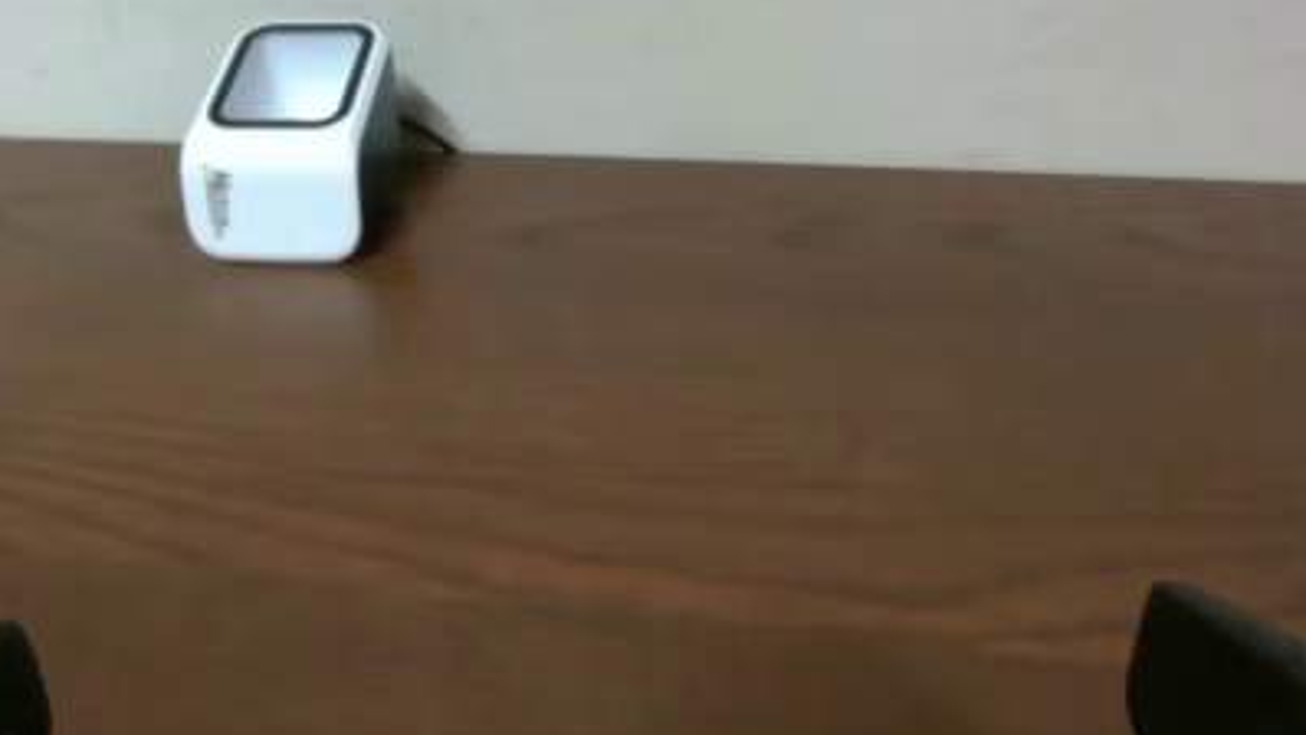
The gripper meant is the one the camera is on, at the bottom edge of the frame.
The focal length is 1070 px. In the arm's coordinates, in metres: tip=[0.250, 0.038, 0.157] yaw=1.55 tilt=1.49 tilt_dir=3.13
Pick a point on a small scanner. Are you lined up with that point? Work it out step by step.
Small scanner: pixel (293, 136)
Going straight down, the gripper lands: below the picture
Error right in the picture ≈ -0.131 m
Error up in the picture ≈ 0.398 m
Picture right, in the arm's axes = (cos(yaw), sin(yaw)) = (cos(1.55), sin(1.55)) = (0.021, 1.000)
Picture up, in the arm's axes = (-sin(yaw), cos(yaw)) = (-1.000, 0.021)
Move = error right × picture right + error up × picture up = -0.131 × (0.021, 1.000) + 0.398 × (-1.000, 0.021) = (-0.401, -0.123) m
Goal = tip + move = (0.250, 0.038) + (-0.401, -0.123) = (-0.151, -0.085) m
Length of the move = √((-0.401)² + (-0.123)²) = 0.419 m
Lined up (within 0.02 m)? 0.419 ≥ 0.02, so no
